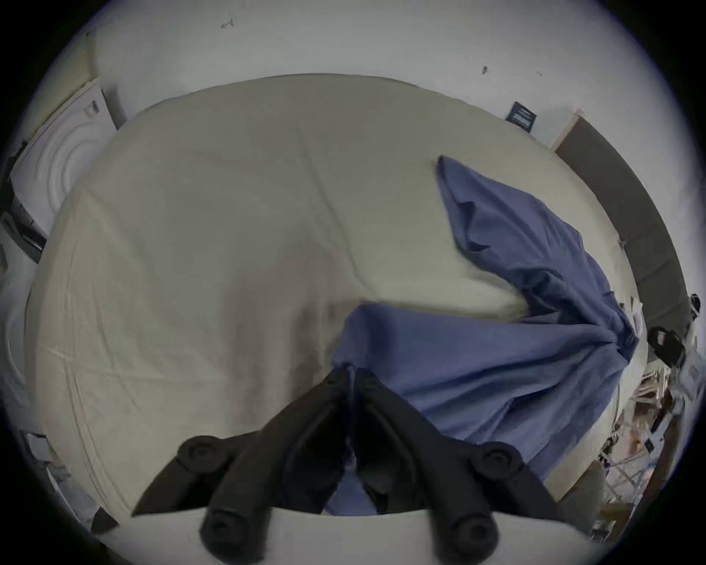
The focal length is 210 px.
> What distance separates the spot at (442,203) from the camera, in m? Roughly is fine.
about 0.21 m
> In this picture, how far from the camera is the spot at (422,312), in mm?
about 160 mm
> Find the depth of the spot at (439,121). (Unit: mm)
about 344 mm
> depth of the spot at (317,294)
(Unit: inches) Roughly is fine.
about 6 in
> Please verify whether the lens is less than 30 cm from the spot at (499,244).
yep
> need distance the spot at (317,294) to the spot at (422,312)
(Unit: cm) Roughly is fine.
about 8 cm
